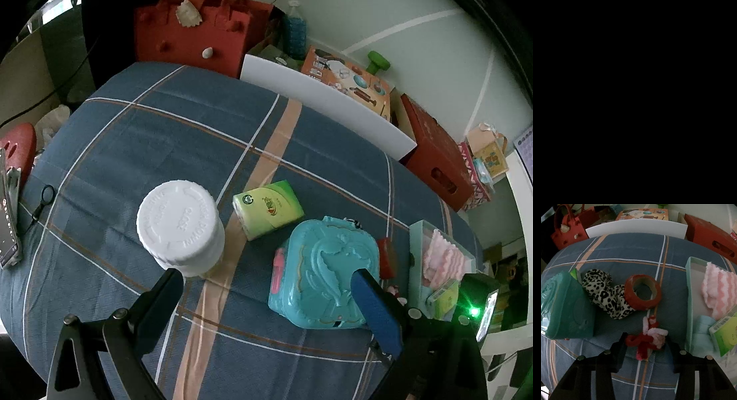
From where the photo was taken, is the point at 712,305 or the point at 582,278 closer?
the point at 712,305

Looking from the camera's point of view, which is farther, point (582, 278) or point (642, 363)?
point (582, 278)

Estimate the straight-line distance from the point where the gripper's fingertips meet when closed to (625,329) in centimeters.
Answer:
2.9

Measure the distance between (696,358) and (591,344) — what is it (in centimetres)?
14.7

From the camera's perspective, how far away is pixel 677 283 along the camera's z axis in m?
0.15

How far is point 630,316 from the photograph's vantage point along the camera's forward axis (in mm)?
137

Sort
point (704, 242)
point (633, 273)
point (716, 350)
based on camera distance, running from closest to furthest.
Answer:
1. point (716, 350)
2. point (633, 273)
3. point (704, 242)

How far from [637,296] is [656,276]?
6.7 centimetres

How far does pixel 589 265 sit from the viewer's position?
0.631 ft

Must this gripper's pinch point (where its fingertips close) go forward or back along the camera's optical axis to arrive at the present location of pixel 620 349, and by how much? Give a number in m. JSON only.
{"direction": "back", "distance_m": 0.049}

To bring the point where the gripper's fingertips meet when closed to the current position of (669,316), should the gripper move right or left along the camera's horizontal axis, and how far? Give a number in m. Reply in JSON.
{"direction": "right", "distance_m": 0.038}

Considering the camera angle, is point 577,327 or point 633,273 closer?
point 577,327

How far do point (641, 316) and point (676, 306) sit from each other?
5.6cm

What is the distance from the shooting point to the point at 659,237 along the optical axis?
21.9 centimetres

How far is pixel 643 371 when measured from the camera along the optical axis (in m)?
0.10

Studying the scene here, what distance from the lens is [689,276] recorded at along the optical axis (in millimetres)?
125

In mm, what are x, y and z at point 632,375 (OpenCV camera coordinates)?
(-11, 106, 103)

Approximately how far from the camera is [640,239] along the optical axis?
21.8 centimetres

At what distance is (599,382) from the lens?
37 millimetres

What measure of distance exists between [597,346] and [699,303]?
0.594ft

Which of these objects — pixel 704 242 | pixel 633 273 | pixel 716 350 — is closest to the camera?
pixel 716 350

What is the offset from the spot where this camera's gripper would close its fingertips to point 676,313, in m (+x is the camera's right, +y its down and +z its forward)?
(0.050, -0.031, 0.008)

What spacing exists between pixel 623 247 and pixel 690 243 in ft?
0.65

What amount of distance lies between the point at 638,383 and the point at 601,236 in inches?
16.46

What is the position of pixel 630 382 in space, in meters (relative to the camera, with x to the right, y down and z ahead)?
(-0.015, 0.117, 0.099)

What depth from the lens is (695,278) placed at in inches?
5.92

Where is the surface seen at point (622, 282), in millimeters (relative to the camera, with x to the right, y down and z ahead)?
(-29, -35, 162)
